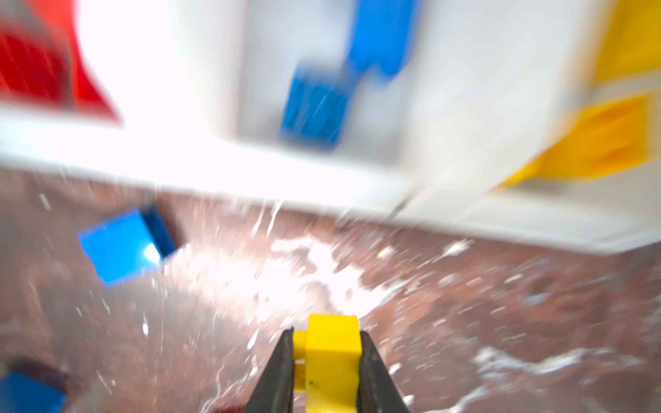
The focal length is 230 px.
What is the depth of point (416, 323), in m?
0.174
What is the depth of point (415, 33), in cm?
13.6
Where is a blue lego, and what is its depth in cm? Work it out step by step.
Position in the image: (127, 245)
Opposite edges: (116, 216), (140, 272)
Size in the image = √((140 - 116)² + (272 - 216)²) = 61 px
True size ≈ 3.4 cm
Depth = focal length · true size / size in the image = 230 · 3.4 / 61 = 12.8 cm
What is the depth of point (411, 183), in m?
0.109
